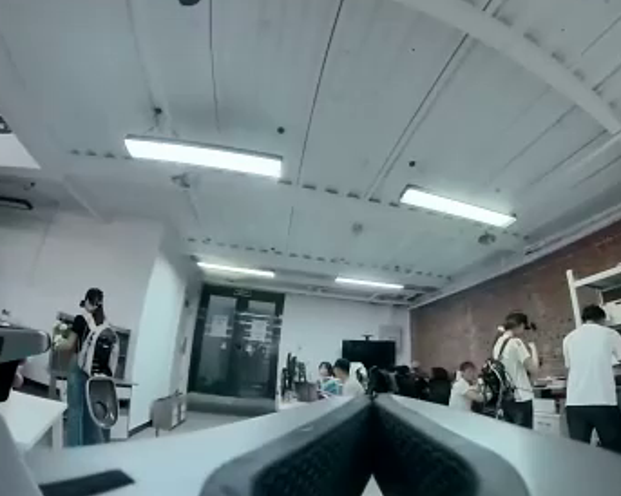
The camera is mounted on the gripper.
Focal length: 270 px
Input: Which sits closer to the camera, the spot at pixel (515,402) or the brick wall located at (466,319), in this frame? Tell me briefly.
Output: Should be the spot at pixel (515,402).
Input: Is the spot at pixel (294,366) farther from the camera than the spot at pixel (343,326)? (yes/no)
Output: no
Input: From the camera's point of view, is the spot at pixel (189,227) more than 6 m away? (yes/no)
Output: no
